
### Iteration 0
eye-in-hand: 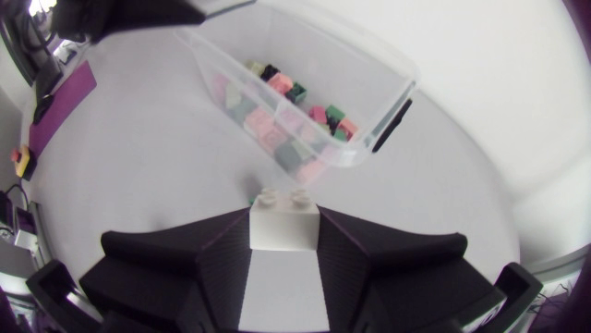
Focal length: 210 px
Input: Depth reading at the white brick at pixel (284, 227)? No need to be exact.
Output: Roughly 91 millimeters.
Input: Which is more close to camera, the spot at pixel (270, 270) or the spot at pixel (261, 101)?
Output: The spot at pixel (261, 101).
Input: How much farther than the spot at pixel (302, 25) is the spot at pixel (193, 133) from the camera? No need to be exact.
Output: Roughly 51 millimeters.
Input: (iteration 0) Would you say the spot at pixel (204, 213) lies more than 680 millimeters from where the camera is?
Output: No.

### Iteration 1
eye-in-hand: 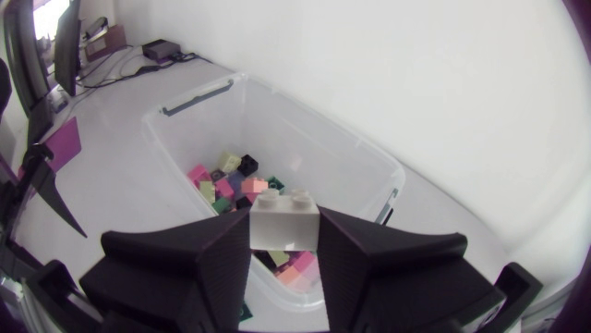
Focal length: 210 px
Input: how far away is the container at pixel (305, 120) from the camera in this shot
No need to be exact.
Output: Roughly 273 millimeters.
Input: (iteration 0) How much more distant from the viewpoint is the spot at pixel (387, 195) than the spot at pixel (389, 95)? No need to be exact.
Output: Roughly 60 millimeters.

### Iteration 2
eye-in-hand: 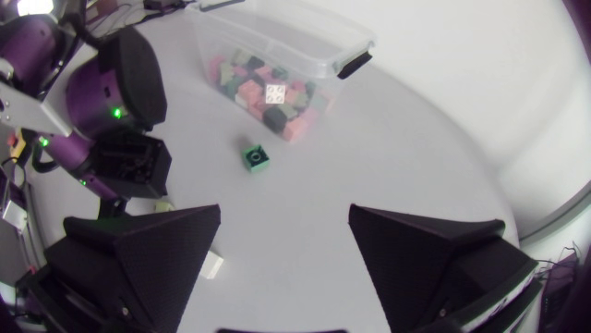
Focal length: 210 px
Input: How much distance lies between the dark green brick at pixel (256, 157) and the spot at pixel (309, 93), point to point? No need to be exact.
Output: Roughly 126 millimeters.
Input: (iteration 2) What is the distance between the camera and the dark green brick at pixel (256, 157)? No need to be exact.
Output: Roughly 312 millimeters.

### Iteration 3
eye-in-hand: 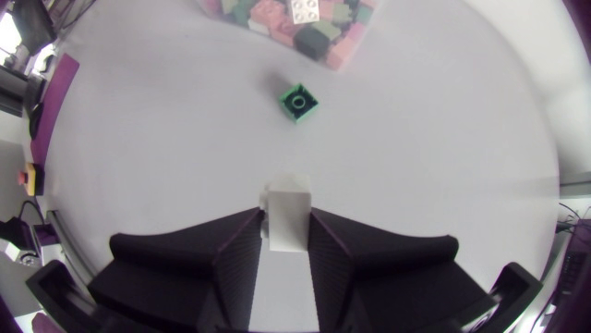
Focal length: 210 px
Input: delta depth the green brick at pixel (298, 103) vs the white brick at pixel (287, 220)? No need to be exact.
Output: Roughly 126 millimeters.
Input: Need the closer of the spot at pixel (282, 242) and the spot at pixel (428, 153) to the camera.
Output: The spot at pixel (282, 242).
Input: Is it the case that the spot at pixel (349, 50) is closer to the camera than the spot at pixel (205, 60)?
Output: Yes.
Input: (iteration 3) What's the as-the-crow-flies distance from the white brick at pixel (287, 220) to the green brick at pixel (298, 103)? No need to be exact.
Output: Roughly 152 millimeters.
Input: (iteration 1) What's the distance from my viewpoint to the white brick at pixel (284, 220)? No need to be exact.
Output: Roughly 92 millimeters.
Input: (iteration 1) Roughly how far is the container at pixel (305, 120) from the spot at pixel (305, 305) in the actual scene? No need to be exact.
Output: Roughly 216 millimeters.
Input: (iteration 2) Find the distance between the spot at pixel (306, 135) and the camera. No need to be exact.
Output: Roughly 367 millimeters.
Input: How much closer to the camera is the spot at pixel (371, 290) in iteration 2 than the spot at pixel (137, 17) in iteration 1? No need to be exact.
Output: 721 millimeters.
